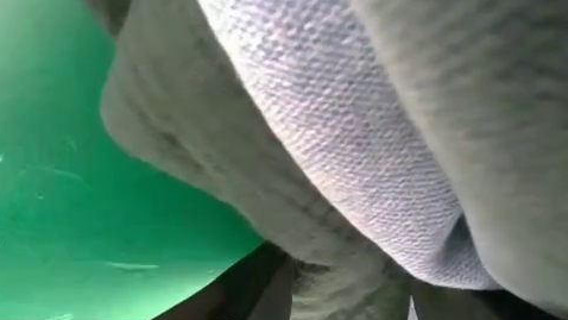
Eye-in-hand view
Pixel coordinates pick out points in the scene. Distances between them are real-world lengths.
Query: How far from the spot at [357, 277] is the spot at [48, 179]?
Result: 0.073 metres
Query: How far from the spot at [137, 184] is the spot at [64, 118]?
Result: 0.020 metres
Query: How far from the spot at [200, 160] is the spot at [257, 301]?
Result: 0.032 metres
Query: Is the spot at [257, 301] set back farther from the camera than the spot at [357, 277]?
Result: No
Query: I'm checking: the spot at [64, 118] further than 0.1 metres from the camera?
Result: No
